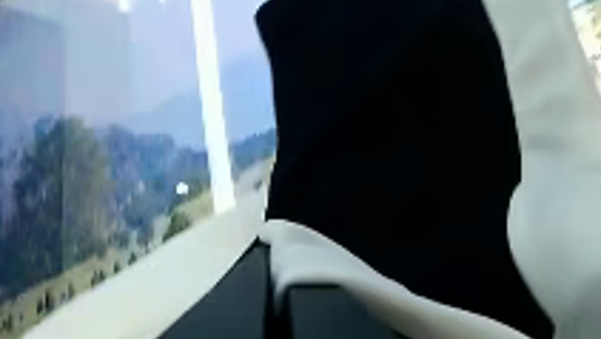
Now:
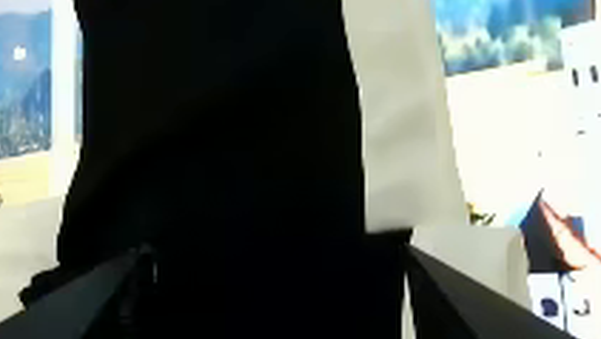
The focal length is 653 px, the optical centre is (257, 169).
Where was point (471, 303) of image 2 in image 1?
on the gripper
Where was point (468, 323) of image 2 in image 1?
on the gripper
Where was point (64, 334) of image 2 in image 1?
on the gripper
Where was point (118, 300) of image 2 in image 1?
on the gripper
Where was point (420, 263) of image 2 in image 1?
on the gripper
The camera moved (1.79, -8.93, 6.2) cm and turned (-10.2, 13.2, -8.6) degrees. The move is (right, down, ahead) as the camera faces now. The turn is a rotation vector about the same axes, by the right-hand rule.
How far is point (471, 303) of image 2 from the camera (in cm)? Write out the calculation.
Same point in image 1: it moves with the camera, so can't triangulate
Estimated depth: about 13.0 cm
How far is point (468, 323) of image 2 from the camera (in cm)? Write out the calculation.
Same point in image 1: it moves with the camera, so can't triangulate
Estimated depth: about 12.4 cm
